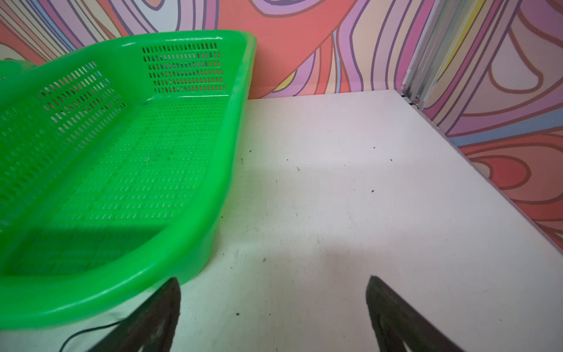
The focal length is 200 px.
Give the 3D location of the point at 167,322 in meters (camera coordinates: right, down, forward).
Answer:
(-0.043, 0.058, 0.083)

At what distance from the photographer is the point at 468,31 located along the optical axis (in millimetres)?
296

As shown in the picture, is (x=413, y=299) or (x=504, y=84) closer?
(x=413, y=299)

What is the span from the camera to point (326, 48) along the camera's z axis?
35.3 centimetres

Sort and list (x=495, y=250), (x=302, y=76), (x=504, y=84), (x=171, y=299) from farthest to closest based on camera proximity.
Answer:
(x=302, y=76), (x=504, y=84), (x=495, y=250), (x=171, y=299)

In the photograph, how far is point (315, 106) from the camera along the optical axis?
343 mm

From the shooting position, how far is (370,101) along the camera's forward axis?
344 mm

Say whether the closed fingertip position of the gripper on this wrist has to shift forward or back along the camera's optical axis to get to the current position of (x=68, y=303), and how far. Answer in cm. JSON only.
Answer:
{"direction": "back", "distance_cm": 2.1}

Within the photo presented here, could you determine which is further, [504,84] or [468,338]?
[504,84]

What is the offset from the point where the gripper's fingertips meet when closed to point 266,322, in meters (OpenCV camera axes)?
(-0.002, 0.050, 0.049)

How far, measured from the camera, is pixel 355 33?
1.110 ft

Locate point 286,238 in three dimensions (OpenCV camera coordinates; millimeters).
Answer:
(15, 55, 182)

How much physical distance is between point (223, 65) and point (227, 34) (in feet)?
0.15

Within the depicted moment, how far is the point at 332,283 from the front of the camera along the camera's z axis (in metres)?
0.16

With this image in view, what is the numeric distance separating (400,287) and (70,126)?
40.0cm

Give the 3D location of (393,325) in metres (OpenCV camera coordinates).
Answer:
(0.047, 0.053, 0.075)

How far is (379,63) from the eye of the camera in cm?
37.1

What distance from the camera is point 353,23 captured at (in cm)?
32.9

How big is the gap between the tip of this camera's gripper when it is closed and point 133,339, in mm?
53

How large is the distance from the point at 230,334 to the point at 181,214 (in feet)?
0.33

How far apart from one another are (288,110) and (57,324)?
0.33 meters

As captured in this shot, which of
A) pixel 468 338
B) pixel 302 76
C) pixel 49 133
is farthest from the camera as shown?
pixel 302 76

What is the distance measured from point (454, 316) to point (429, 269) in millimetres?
31

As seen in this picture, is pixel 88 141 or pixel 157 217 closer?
pixel 157 217

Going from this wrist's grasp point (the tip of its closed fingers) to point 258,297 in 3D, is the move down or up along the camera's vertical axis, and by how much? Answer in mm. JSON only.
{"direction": "down", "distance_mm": 39}

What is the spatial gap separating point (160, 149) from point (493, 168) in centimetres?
46.4

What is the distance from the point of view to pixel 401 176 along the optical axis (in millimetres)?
228
